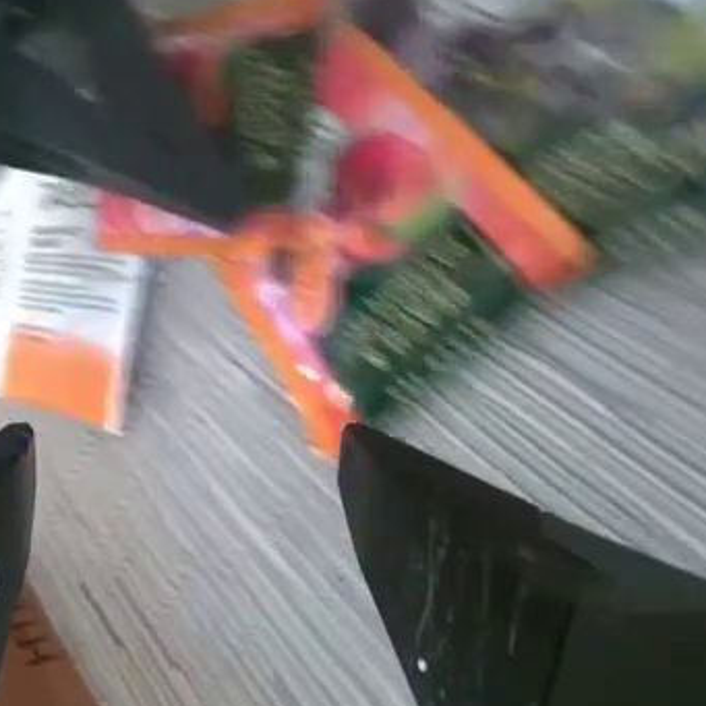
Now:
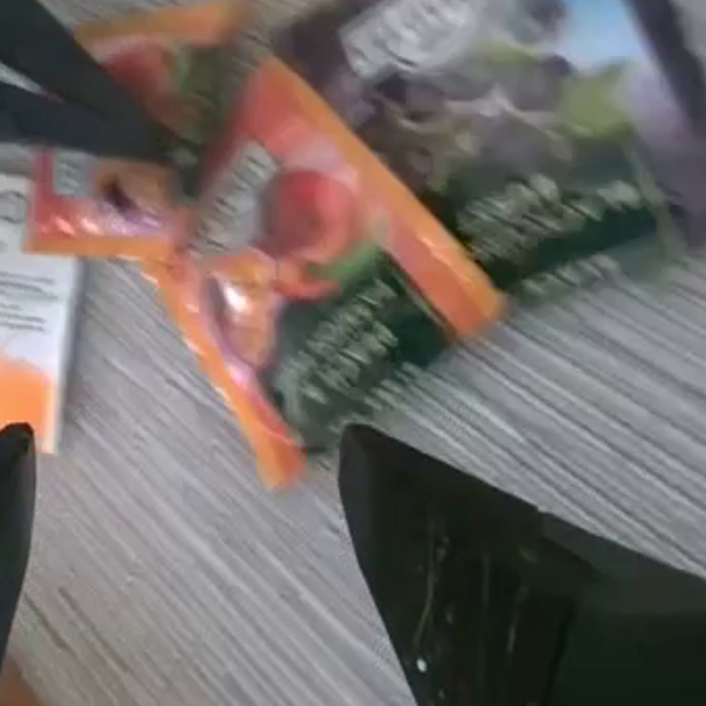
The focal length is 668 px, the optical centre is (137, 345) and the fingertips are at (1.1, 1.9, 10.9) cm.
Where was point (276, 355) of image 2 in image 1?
[338, 323]
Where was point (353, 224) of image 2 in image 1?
[424, 183]
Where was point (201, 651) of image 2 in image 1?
[249, 644]
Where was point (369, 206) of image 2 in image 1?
[442, 163]
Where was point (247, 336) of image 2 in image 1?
[308, 305]
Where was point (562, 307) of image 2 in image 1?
[650, 262]
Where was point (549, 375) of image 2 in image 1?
[638, 338]
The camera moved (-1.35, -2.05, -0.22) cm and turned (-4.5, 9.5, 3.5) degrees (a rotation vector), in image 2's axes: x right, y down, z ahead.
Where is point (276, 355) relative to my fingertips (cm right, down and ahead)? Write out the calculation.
Same point in image 1: (338, 323)
Lens distortion: small
With the camera's turn undone = (338, 323) rotated by (4.5, -9.5, -3.5) degrees = (220, 263)
Shift in y = 263 - 355 = -92 px
Pixels from centre = 263 - 345 = -82 px
Depth = (focal length · move down - pixels from centre · move ahead) / shift = (668 · (-2.05) - (-82) · (-0.22)) / (-92) = (-1369.4 - 18.04) / (-92) = -1387.44 / (-92) = 15.1 cm
Right of the camera = (x - centre x) · depth / focal length = (276 - 137) · 15.1 / 668 = 3.1 cm
Down from the camera = (y - centre y) · depth / focal length = (355 - 345) · 15.1 / 668 = 0.2 cm
From the fingertips = (right, down, depth) - fingertips = (3.1, 0.2, 15.1) - (1.1, 1.9, 10.9) = (2.0, -1.7, 4.2) cm
Would the fingertips close on that exact spot? no
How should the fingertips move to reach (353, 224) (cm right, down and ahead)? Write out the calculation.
Same point in image 1: (424, 183)
Lens distortion: small
With the camera's turn undone = (424, 183) rotated by (4.5, -9.5, -3.5) degrees = (294, 123)
Shift in y = 123 - 224 = -101 px
Pixels from centre = 123 - 345 = -222 px
Depth = (focal length · move down - pixels from centre · move ahead) / shift = (668 · (-2.05) - (-222) · (-0.22)) / (-101) = (-1369.4 - 48.84) / (-101) = -1418.24 / (-101) = 14.0 cm
Right of the camera = (x - centre x) · depth / focal length = (353 - 137) · 14.0 / 668 = 4.5 cm
Down from the camera = (y - centre y) · depth / focal length = (224 - 345) · 14.0 / 668 = -2.5 cm
From the fingertips = (right, down, depth) - fingertips = (4.5, -2.5, 14.0) - (1.1, 1.9, 10.9) = (3.4, -4.4, 3.1) cm
Would the fingertips close on that exact spot? no
